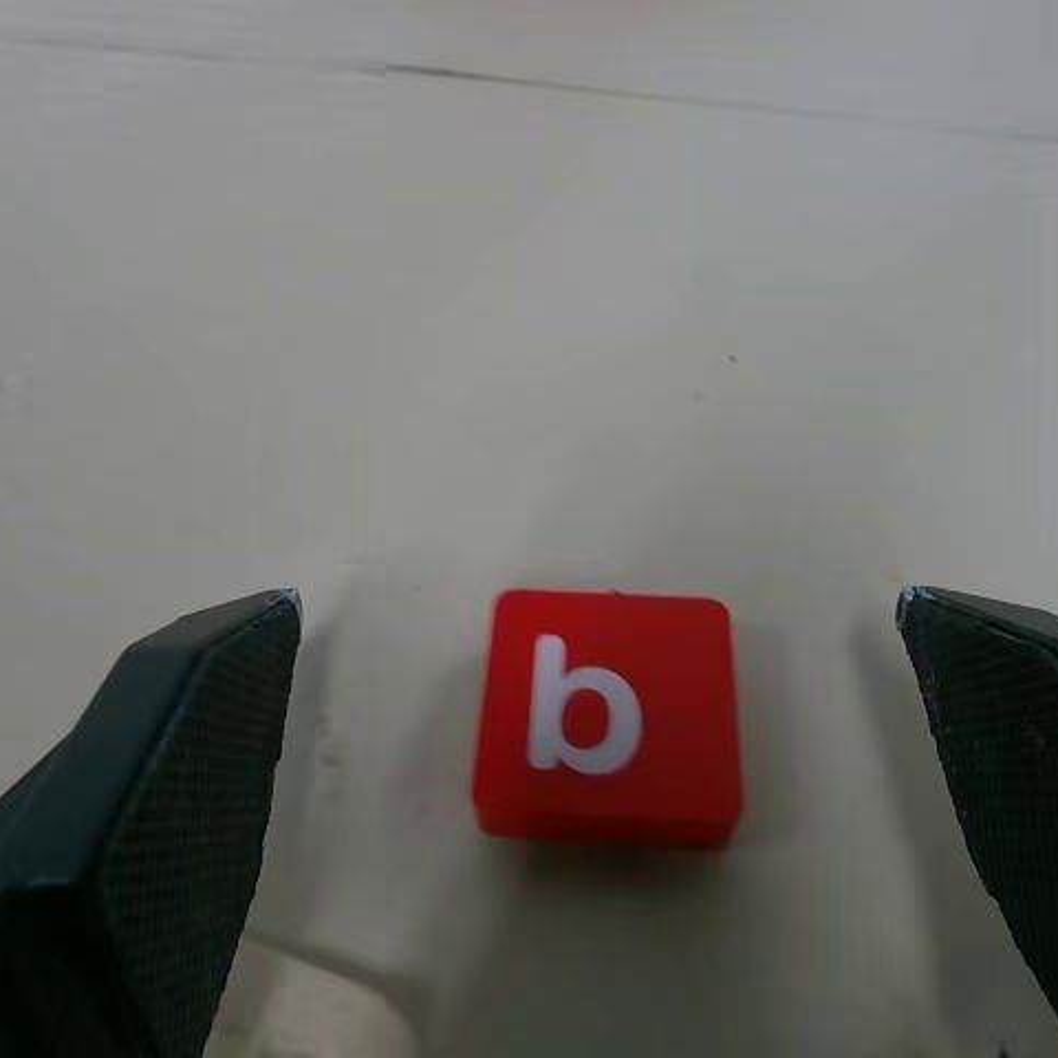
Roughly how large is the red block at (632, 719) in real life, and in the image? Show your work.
Physical size: about 2.8 cm
Opposite edges: (484, 712), (735, 724)
Size in pixels = sqrt((735 - 484)^2 + (724 - 712)^2) = 251 px
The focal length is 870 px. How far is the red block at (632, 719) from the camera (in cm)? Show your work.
Distance = focal length * physical size / size in pixels = 870 * 2.8 / 251 = 9.7 cm
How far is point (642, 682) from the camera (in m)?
0.10
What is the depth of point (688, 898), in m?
0.09
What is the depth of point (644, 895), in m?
0.09
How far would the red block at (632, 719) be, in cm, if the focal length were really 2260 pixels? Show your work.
Distance = focal length * physical size / size in pixels = 2260 * 2.8 / 251 = 25.2 cm
